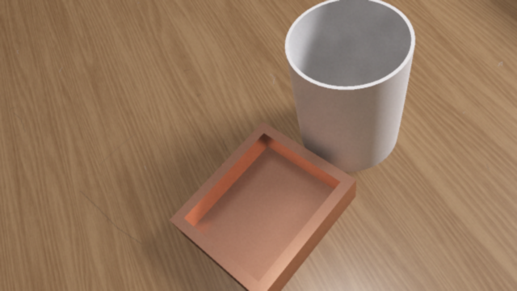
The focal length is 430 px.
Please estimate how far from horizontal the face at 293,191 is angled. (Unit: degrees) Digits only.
0
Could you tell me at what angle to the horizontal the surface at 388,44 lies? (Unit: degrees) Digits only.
90
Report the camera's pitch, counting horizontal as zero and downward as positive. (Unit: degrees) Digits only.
56
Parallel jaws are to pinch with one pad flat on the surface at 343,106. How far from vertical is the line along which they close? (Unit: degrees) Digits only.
90
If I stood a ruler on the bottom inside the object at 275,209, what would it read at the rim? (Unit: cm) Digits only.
1.6
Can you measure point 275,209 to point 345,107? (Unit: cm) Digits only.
8.1
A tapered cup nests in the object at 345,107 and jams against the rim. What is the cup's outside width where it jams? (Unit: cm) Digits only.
6.1
